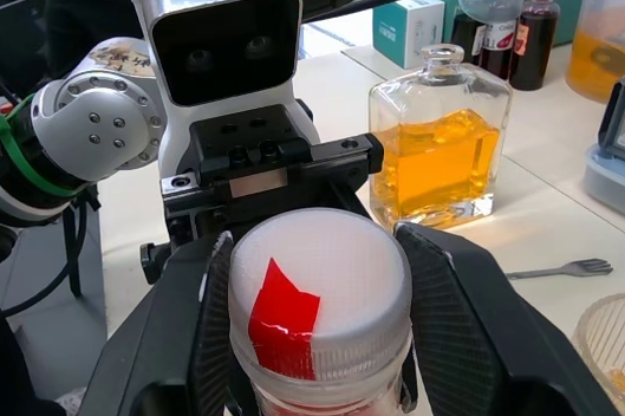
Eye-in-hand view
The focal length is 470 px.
Q: For the juice bottle at column 319, row 312 to reach the location of the white cap at column 321, row 285, what distances along the camera's left/right, up/down and forward/back are needed? A rough figure will do.
A: 1 mm right, 4 mm up and 4 mm forward.
Q: Is the white cap at column 321, row 285 wider than 20 mm in width? (yes/no)
A: Yes.
